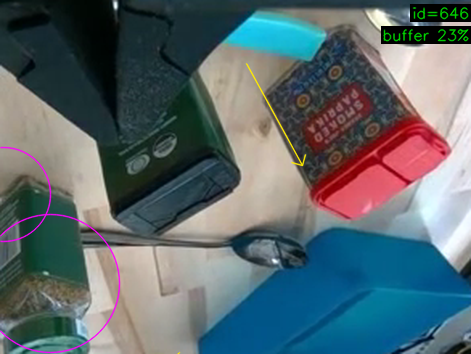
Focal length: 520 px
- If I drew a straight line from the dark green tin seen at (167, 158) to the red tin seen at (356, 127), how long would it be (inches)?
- Just about 3.9 inches.
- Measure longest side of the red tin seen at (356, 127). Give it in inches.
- I'd put the red tin seen at (356, 127) at 3.6 inches.
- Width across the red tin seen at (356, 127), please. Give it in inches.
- My estimate is 2.4 inches.
